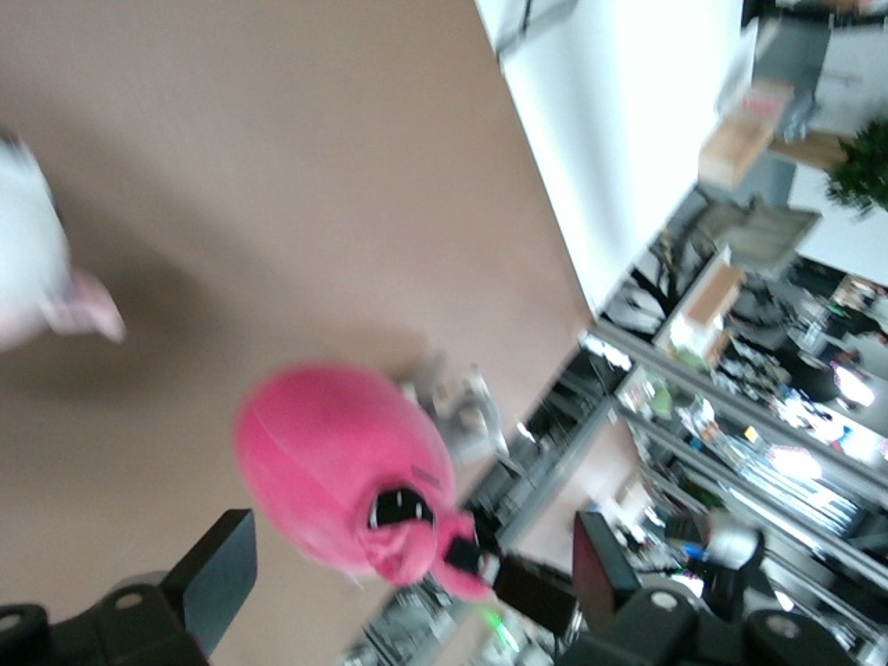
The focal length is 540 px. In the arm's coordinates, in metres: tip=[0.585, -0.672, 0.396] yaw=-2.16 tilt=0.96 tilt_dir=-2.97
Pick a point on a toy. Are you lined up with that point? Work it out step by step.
Toy: pixel (335, 465)
Where the gripper would land, going straight down: (36, 170)
Error right in the image ≈ 0.045 m
Error up in the image ≈ -0.142 m
Image right, in the arm's axes = (cos(yaw), sin(yaw)) = (cos(-2.16), sin(-2.16)) = (-0.556, -0.831)
Image up, in the arm's axes = (-sin(yaw), cos(yaw)) = (0.831, -0.556)
Move = error right × image right + error up × image up = 0.045 × (-0.556, -0.831) + (-0.142) × (0.831, -0.556) = (-0.143, 0.042) m
New position = tip + move = (0.585, -0.672) + (-0.143, 0.042) = (0.442, -0.630) m
Distance to move = √((-0.143)² + 0.042²) = 0.149 m
Lined up (within 0.02 m)? 0.149 ≥ 0.02, so no
